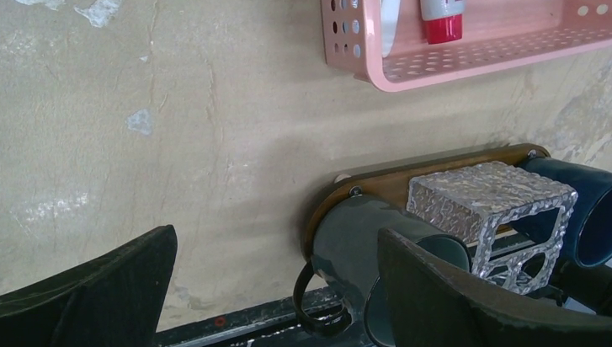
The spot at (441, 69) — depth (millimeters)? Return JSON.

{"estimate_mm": 241}

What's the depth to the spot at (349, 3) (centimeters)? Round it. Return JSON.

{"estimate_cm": 23}

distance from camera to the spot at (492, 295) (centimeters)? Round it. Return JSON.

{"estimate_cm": 8}

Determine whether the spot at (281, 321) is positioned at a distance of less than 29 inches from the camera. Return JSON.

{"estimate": true}

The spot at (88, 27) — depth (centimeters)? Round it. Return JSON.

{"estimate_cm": 21}

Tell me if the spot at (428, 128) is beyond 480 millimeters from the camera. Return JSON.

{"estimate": false}

